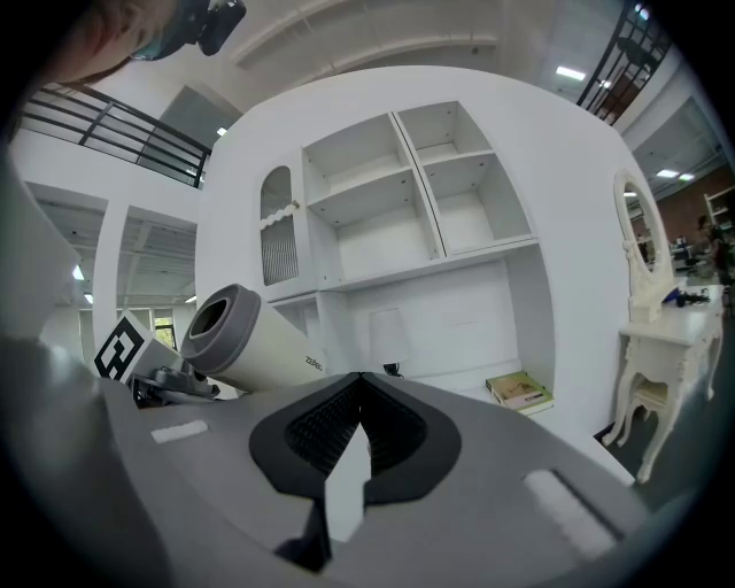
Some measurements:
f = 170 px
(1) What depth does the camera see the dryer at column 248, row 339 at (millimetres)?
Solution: roughly 97 mm
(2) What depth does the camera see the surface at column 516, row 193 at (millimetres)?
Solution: roughly 376 mm
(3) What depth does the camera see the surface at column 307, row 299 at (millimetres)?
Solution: roughly 568 mm
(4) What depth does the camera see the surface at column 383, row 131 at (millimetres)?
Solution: roughly 583 mm
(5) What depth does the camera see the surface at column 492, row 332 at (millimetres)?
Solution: roughly 605 mm
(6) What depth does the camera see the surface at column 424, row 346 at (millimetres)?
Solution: roughly 686 mm
